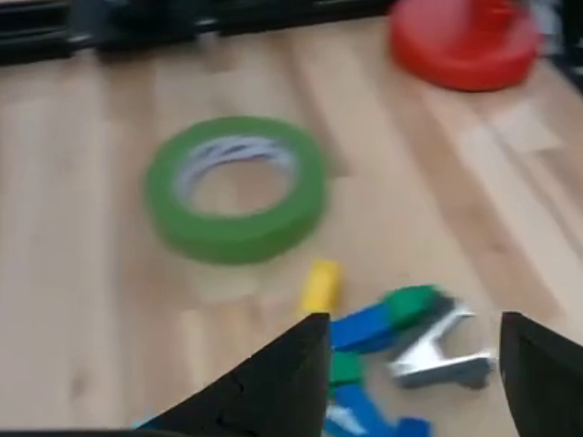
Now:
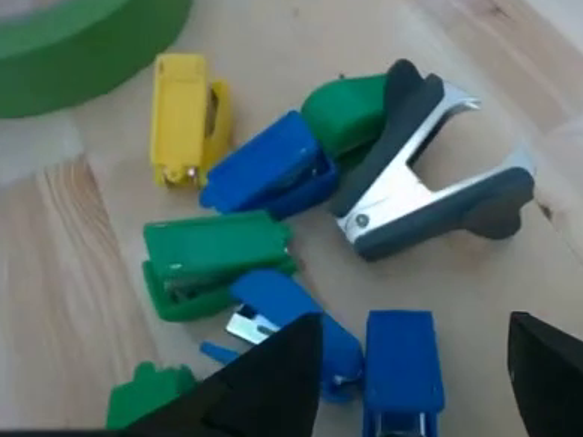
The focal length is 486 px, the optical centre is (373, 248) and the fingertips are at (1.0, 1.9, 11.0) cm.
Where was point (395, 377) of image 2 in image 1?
out of view
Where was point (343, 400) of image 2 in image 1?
out of view
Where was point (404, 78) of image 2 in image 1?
[439, 297]
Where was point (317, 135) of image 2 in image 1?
[390, 319]
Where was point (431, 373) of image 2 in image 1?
out of view
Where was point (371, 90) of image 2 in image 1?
[423, 296]
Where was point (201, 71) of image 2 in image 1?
[335, 271]
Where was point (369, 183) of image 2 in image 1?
[411, 347]
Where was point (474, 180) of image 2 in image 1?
[464, 359]
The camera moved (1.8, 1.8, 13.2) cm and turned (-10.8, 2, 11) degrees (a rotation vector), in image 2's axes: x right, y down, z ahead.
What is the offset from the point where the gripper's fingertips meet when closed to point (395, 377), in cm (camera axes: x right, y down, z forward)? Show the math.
Same point in image 1: out of view, so can't triangulate
Depth ~ 10.5 cm
Right of the camera = (x - centre x) * depth / focal length = (395 - 373) * 10.5 / 486 = 0.5 cm
Down from the camera = (y - centre y) * depth / focal length = (377 - 248) * 10.5 / 486 = 2.8 cm
Offset = (right, down, depth) - fingertips = (0.5, 2.8, 10.5) - (1.0, 1.9, 11.0) = (-0.5, 0.9, -0.5) cm
Between the fingers? yes
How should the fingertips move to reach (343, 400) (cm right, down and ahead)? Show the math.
Same point in image 1: out of view, so can't triangulate
Depth ~ 12.2 cm
Right of the camera = (x - centre x) * depth / focal length = (343 - 373) * 12.2 / 486 = -0.8 cm
Down from the camera = (y - centre y) * depth / focal length = (400 - 248) * 12.2 / 486 = 3.8 cm
Offset = (right, down, depth) - fingertips = (-0.8, 3.8, 12.2) - (1.0, 1.9, 11.0) = (-1.8, 1.9, 1.2) cm
Between the fingers? no
